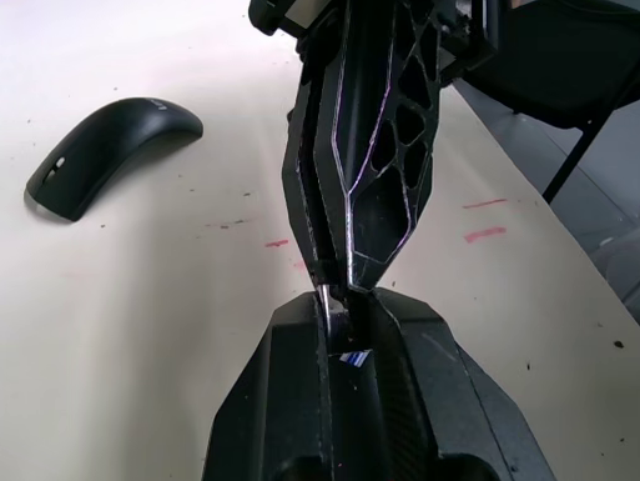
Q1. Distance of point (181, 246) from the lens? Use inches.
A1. It's roughly 9.8 inches from the lens.

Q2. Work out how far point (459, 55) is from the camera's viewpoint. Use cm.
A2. Its depth is about 14.6 centimetres.

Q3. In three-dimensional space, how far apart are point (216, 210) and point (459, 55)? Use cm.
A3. I'd say 15.9 centimetres.

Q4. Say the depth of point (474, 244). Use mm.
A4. The depth is 233 millimetres.

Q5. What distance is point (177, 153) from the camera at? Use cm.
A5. Around 31.1 centimetres.

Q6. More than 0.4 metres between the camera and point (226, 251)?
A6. no

